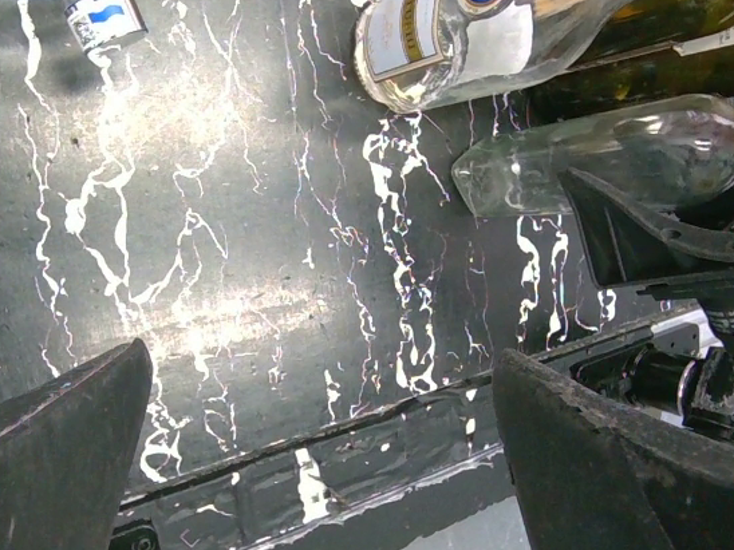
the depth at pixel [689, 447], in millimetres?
84 mm.

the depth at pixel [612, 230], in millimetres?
363 mm.

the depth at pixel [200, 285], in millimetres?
383 mm.

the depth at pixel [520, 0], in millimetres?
306 mm.

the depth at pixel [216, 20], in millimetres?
373 mm.

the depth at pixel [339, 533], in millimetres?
461 mm.

